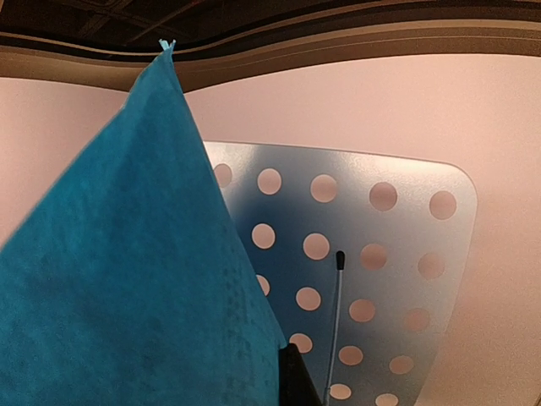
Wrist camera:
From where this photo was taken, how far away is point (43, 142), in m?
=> 0.580 m
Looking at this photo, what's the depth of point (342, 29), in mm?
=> 2004 mm
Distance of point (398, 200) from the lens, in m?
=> 0.183 m
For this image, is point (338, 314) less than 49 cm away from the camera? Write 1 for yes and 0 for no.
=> 1
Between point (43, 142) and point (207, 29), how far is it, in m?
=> 2.873 m
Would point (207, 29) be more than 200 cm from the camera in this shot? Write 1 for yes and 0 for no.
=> 1
